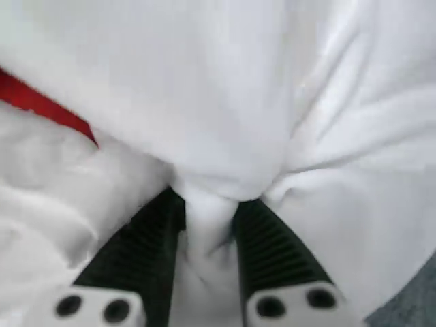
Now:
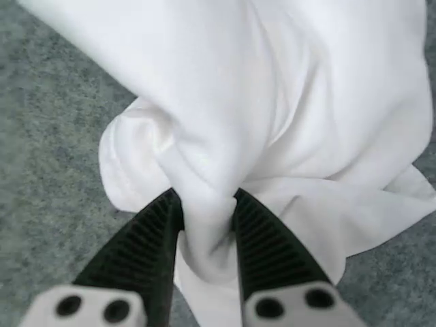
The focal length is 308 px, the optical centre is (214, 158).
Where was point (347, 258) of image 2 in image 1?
out of view
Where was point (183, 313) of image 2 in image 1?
out of view
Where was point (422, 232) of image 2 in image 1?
out of view
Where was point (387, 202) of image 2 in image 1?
out of view
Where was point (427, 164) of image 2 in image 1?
out of view
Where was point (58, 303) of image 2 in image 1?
on the gripper
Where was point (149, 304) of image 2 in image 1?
on the gripper
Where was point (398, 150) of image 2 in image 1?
out of view
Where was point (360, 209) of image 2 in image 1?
out of view
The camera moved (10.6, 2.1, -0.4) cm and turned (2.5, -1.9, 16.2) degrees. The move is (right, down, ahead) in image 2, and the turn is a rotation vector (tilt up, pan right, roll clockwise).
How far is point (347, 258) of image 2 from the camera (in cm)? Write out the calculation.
Same point in image 1: out of view, so can't triangulate
Depth by eye ≈ 16.2 cm
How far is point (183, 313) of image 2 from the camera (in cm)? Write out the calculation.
Same point in image 1: out of view, so can't triangulate
Depth by eye ≈ 16.3 cm
